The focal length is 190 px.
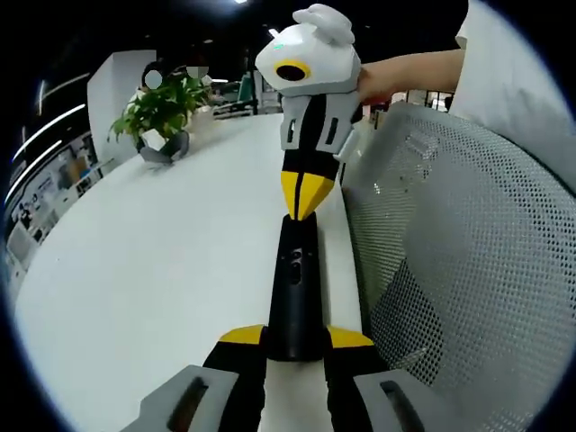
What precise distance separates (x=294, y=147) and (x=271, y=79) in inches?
2.90

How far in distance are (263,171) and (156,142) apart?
1.553 ft

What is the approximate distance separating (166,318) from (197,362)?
5.3 centimetres

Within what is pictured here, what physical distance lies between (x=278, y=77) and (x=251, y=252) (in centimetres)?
17.1

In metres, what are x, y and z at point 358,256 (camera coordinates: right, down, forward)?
(0.070, 0.029, 0.209)

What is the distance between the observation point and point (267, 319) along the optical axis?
0.13 meters

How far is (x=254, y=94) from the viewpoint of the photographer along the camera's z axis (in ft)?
4.32

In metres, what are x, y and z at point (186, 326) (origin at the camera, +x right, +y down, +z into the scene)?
(-0.092, 0.079, 0.125)

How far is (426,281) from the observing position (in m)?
0.13

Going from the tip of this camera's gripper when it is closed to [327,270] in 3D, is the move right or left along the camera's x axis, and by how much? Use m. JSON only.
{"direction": "right", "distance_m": 0.030}

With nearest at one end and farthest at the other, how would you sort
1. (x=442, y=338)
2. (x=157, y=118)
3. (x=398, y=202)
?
(x=442, y=338)
(x=398, y=202)
(x=157, y=118)

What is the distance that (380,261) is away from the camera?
0.18 meters

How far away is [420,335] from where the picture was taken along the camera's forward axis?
0.371ft

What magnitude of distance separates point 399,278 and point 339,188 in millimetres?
169

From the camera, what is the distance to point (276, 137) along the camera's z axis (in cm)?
57.4

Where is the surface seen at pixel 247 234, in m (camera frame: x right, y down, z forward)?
(-0.057, 0.003, 0.210)

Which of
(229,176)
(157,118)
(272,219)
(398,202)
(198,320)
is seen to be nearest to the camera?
(198,320)

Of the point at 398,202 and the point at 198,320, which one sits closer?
the point at 198,320

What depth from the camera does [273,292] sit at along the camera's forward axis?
0.14 metres

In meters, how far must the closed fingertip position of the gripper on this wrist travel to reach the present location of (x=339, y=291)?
0.05

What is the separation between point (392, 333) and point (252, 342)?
0.12 m

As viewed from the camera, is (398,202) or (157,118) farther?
(157,118)

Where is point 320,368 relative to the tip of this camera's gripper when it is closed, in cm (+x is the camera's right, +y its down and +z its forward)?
(1.8, 4.1, -2.1)

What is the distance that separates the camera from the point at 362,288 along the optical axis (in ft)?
0.61

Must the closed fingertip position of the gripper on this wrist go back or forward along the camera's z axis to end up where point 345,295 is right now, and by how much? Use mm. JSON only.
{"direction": "forward", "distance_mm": 23}

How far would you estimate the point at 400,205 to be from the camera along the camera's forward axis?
0.18m

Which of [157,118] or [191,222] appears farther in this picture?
[157,118]
